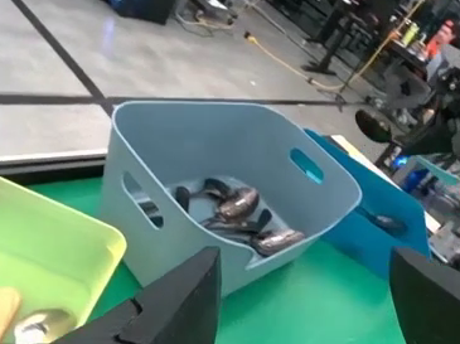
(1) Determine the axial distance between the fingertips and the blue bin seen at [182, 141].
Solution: roughly 35.3 cm
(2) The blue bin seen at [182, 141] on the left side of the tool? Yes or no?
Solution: yes
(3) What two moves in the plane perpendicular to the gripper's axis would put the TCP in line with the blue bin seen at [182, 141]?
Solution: 10.9 cm left; 4.6 cm down
